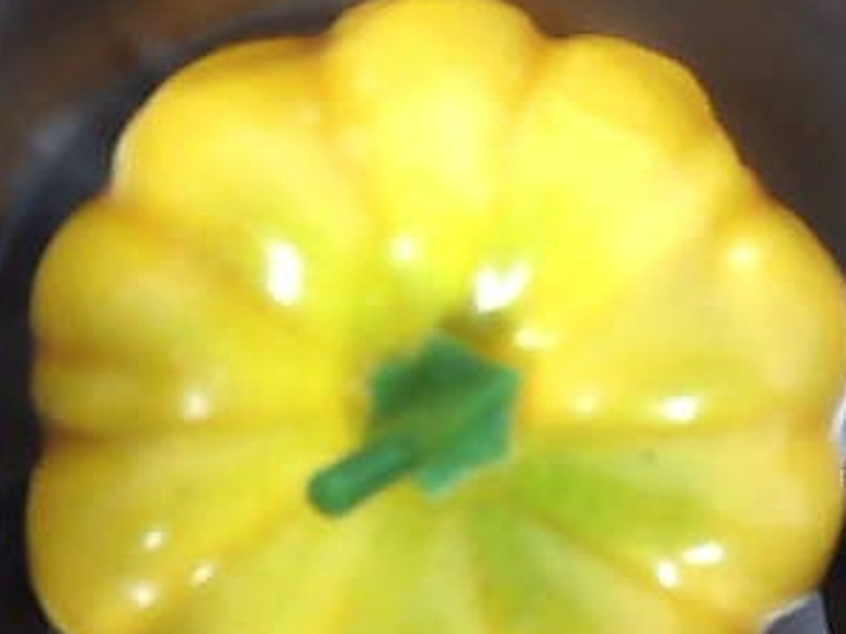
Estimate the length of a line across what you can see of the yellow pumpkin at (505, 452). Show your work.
Actual size: about 6.4 cm
Edge pixels: (40, 274), (819, 573)
Apparent size = sqrt((819 - 40)^2 + (573 - 274)^2) = 834 px
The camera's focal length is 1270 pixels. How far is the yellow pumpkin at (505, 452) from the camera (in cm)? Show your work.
Distance = focal length * actual size / apparent size = 1270 * 6.4 / 834 = 9.7 cm
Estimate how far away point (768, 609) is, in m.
0.095
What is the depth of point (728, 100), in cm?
12.7
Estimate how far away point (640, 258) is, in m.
0.097
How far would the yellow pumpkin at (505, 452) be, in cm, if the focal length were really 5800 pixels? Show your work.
Distance = focal length * actual size / apparent size = 5800 * 6.4 / 834 = 44.5 cm
